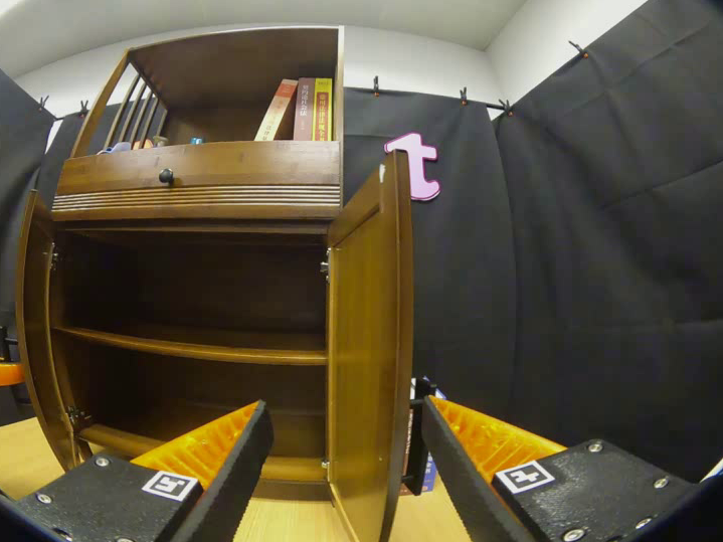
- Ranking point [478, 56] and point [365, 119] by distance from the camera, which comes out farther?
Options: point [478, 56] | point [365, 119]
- point [478, 56]
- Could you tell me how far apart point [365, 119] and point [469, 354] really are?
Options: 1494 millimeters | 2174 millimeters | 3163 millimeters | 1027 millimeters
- 1027 millimeters
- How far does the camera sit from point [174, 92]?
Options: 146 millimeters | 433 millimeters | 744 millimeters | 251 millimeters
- 744 millimeters
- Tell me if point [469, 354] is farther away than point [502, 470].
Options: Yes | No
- Yes
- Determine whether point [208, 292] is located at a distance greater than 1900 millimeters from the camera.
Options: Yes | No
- No
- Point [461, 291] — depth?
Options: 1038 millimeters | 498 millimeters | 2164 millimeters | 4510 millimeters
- 1038 millimeters
